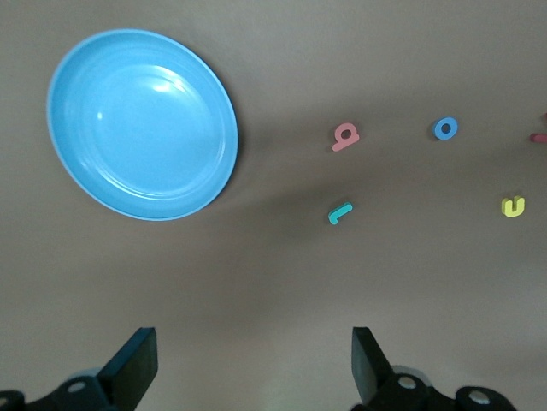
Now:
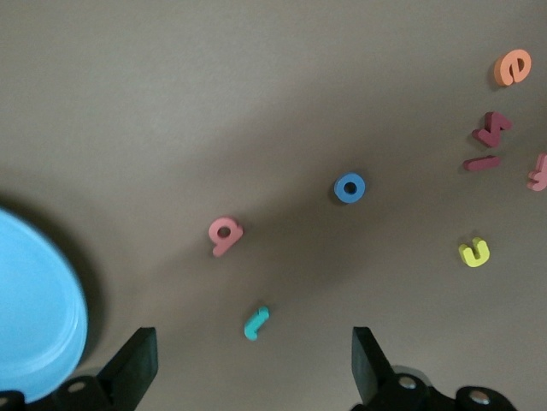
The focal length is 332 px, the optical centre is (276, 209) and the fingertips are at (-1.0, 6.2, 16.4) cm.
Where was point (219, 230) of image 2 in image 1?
[343, 131]
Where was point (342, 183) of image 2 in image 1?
[441, 123]
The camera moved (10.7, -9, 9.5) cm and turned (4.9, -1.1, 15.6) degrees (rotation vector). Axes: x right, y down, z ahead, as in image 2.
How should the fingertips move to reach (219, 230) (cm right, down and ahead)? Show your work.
Same point in image 1: (343, 131)
Lens distortion: small
Corrected for the turn = (343, 131) rotated by (-4.9, 1.1, -15.6) degrees = (329, 144)
Disparity in x = 329 - 219 = 110 px
Pixels from centre = 329 - 276 = 53 px
Depth = (focal length * move right - pixels from centre * move ahead) / disparity = (332 * 10.7 - 53 * 9.5) / 110 = (3552.4 - 503.5) / 110 = 3048.9 / 110 = 27.7 cm
Right of the camera = (x - centre x) * depth / focal length = (219 - 276) * 27.7 / 332 = -4.8 cm
Down from the camera = (y - centre y) * depth / focal length = (230 - 209) * 27.7 / 332 = 1.8 cm
From the fingertips = (right, down, depth) - fingertips = (-4.8, 1.8, 27.7) - (-1.0, 6.2, 16.4) = (-3.8, -4.4, 11.3) cm
If I closed now, would that point be between the fingertips? no
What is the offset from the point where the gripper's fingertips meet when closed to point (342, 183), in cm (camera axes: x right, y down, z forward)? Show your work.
Same point in image 1: (441, 123)
Lens distortion: small
Corrected for the turn = (441, 123) rotated by (-4.9, 1.1, -15.6) degrees = (420, 111)
Disparity in x = 420 - 342 = 78 px
Pixels from centre = 420 - 276 = 144 px
Depth = (focal length * move right - pixels from centre * move ahead) / disparity = (332 * 10.7 - 144 * 9.5) / 78 = (3552.4 - 1368) / 78 = 2184.4 / 78 = 28.0 cm
Right of the camera = (x - centre x) * depth / focal length = (342 - 276) * 28.0 / 332 = 5.6 cm
Down from the camera = (y - centre y) * depth / focal length = (183 - 209) * 28.0 / 332 = -2.2 cm
From the fingertips = (right, down, depth) - fingertips = (5.6, -2.2, 28.0) - (-1.0, 6.2, 16.4) = (6.6, -8.4, 11.6) cm
If I closed now, would that point be between the fingertips? no
